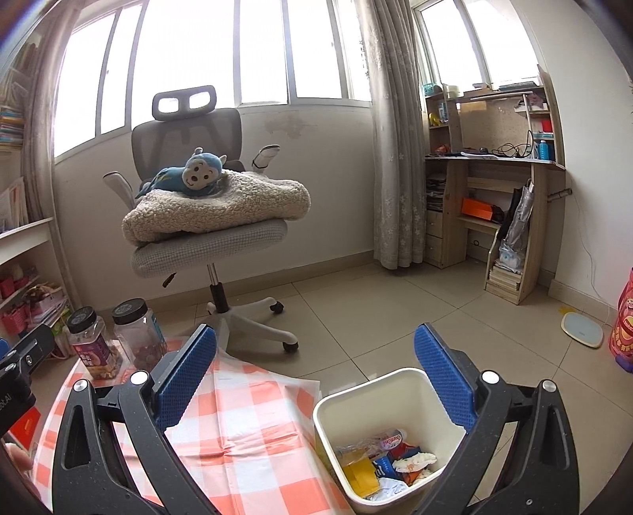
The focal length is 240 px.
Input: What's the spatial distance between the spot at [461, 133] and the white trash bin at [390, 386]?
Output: 1777 mm
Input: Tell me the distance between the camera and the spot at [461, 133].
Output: 1381 mm
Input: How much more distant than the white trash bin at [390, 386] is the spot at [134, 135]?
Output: 316 mm
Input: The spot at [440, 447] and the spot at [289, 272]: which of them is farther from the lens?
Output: the spot at [289, 272]
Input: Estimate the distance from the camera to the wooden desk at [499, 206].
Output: 1200 mm
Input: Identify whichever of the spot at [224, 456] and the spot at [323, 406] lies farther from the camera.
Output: the spot at [323, 406]
